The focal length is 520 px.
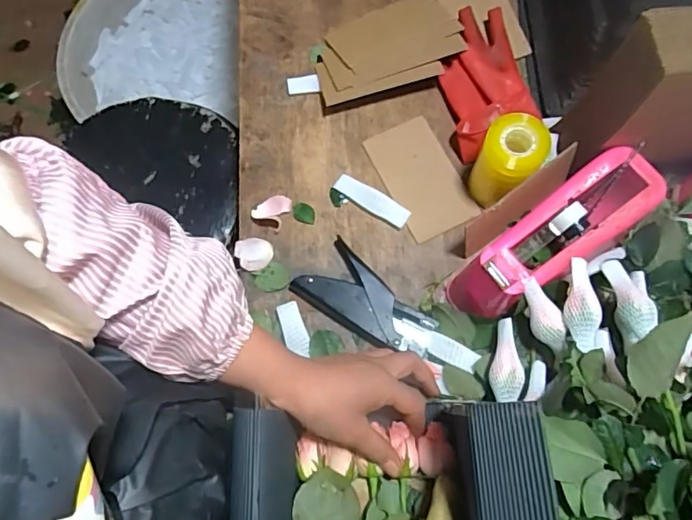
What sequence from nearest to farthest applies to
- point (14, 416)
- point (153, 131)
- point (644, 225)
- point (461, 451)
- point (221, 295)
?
point (14, 416) → point (221, 295) → point (461, 451) → point (644, 225) → point (153, 131)

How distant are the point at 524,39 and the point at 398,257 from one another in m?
0.301

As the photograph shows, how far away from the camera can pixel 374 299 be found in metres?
0.535

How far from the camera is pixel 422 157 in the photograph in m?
0.592

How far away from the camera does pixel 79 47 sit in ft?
4.076

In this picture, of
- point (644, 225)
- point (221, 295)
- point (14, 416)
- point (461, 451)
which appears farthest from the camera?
point (644, 225)

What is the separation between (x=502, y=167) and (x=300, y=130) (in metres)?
0.246

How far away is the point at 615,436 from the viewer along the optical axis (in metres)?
0.424

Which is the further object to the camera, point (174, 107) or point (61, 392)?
point (174, 107)

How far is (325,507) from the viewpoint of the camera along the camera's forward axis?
44.3cm

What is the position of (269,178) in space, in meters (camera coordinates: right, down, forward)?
(-0.088, -0.094, 0.603)

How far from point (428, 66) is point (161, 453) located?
47.4 cm

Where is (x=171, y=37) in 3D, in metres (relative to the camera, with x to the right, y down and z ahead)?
(-0.429, -0.549, 1.290)

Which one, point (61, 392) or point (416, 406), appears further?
point (416, 406)

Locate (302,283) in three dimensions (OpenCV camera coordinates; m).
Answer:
(-0.046, 0.025, 0.551)

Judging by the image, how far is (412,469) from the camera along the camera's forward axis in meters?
0.467

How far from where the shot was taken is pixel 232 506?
1.164ft

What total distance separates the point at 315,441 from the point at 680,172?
0.473 metres

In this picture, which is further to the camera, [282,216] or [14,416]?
[282,216]

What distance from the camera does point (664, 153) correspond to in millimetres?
532

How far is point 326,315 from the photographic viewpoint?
55.3cm

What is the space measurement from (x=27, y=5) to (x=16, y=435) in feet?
6.566

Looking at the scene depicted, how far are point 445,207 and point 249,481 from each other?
0.352 meters
